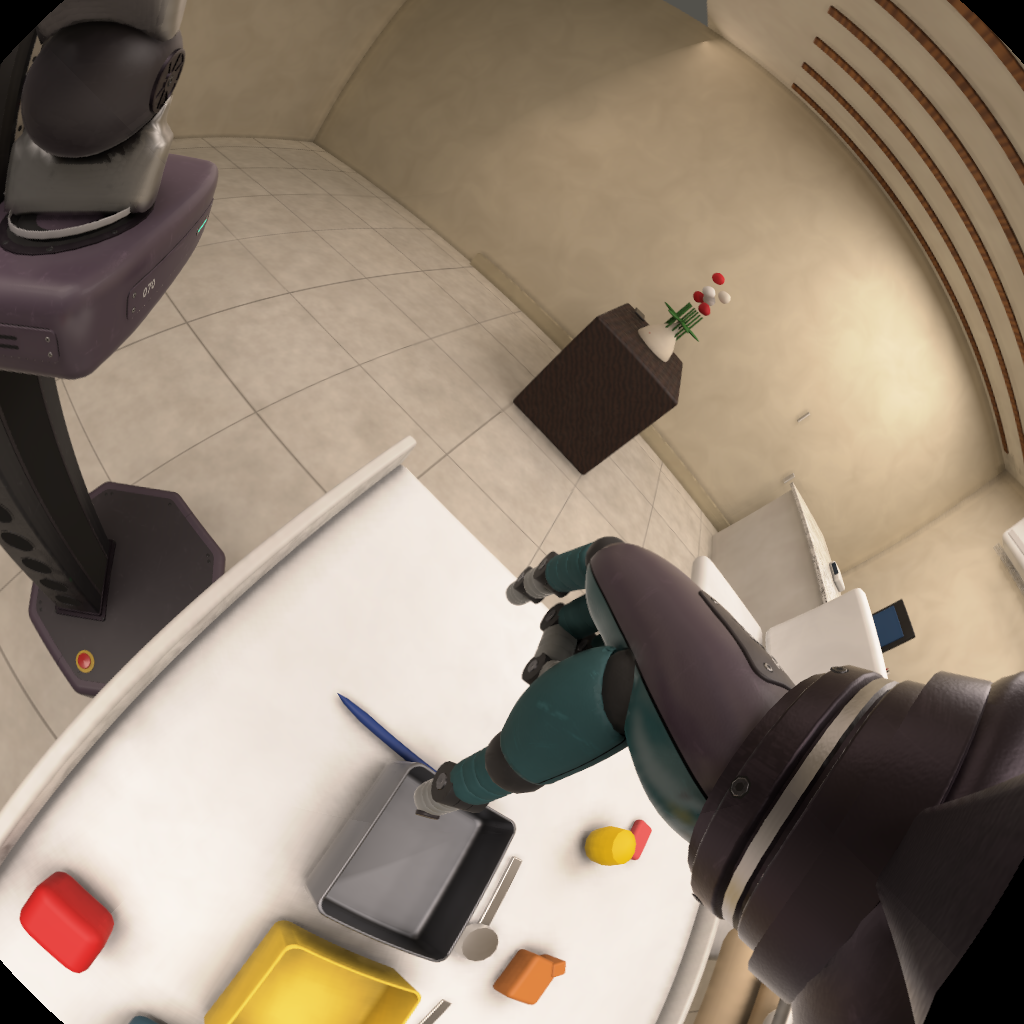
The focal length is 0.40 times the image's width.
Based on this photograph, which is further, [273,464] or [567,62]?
[567,62]

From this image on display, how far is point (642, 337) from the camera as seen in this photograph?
217.7cm

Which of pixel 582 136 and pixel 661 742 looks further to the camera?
pixel 582 136

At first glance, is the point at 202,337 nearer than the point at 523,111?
Yes

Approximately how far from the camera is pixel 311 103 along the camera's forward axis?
7.562ft

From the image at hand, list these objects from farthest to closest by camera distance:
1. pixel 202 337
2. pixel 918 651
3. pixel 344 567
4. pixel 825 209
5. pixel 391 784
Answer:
pixel 918 651, pixel 825 209, pixel 202 337, pixel 344 567, pixel 391 784

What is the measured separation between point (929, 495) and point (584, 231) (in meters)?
3.88

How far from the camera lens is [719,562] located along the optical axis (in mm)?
2993

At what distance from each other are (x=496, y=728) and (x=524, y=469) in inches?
70.92

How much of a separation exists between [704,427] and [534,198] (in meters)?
2.39

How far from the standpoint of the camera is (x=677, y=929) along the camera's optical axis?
32.0 centimetres

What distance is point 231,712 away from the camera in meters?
0.23

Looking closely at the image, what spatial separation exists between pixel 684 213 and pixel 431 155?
89.41 inches

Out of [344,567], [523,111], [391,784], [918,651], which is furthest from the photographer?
[523,111]

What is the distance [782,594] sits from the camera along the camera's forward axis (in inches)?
85.03

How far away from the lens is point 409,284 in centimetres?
235.8

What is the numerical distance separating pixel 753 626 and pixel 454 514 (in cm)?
141.7

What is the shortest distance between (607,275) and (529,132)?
4.712 feet

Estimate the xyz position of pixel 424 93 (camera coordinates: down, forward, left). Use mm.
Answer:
(-3820, 2278, 799)

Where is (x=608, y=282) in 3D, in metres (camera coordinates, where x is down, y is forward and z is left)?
(-1.821, 2.844, -0.766)

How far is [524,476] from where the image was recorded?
6.824ft

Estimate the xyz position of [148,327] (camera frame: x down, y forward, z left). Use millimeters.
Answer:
(-747, 1074, 1471)

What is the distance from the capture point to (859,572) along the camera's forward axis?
9.772ft
